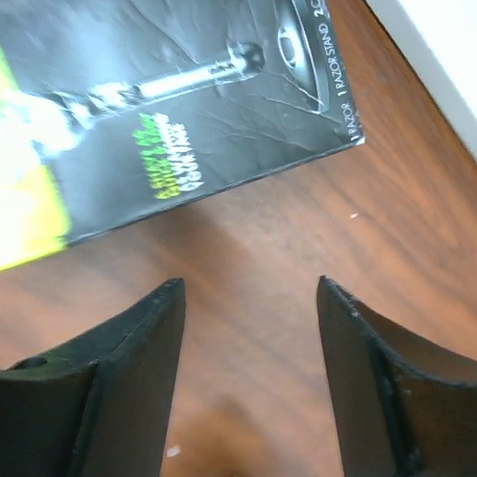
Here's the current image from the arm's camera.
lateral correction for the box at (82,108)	left
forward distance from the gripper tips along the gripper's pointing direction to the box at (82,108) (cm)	6
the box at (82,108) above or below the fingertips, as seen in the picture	above
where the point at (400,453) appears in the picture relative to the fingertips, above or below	below
